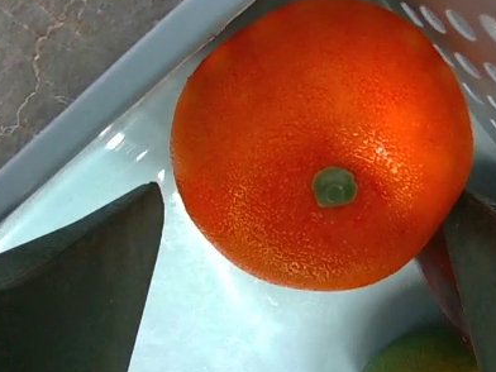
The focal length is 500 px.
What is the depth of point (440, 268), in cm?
15.5
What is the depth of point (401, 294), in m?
0.187
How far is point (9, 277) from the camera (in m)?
0.079
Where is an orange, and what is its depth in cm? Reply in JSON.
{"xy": [323, 138], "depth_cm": 10.7}
